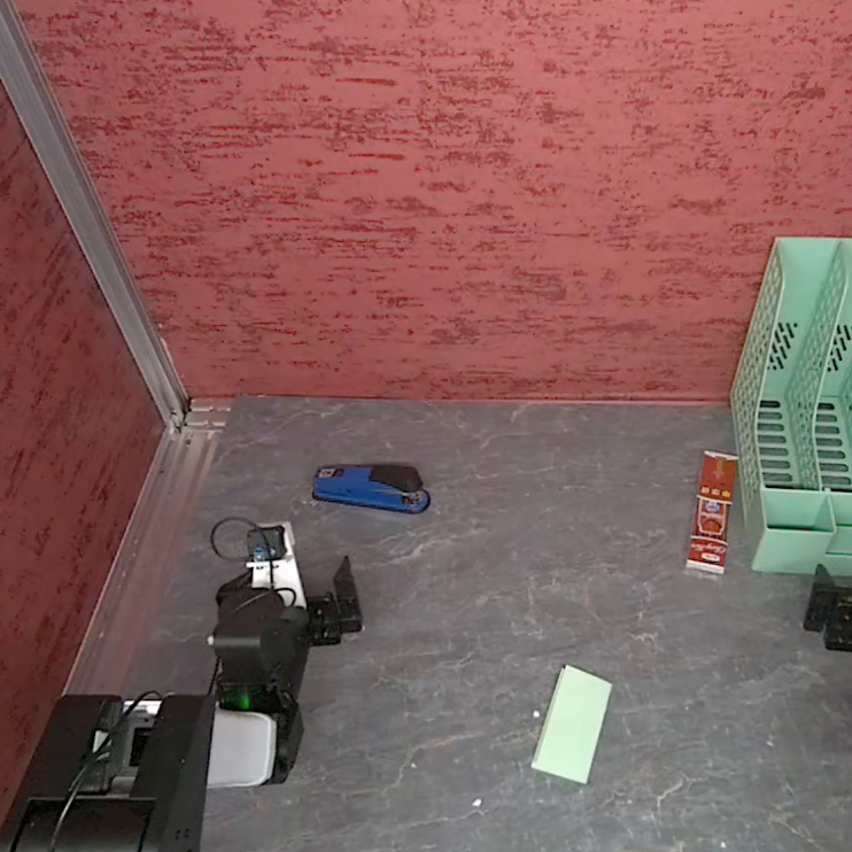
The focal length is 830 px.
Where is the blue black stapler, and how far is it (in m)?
(368, 485), 1.086 m
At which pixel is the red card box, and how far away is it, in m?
(709, 537), 1.068 m
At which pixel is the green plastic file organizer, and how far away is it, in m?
(844, 390), 1.221 m
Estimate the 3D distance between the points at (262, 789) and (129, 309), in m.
0.648
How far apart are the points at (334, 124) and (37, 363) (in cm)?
43.1
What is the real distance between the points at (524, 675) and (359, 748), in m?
0.197
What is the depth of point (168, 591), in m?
1.030
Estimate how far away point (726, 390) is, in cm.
124.0
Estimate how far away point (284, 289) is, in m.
1.110
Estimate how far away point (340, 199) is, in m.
1.007
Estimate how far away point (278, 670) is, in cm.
73.8
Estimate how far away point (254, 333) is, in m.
1.172
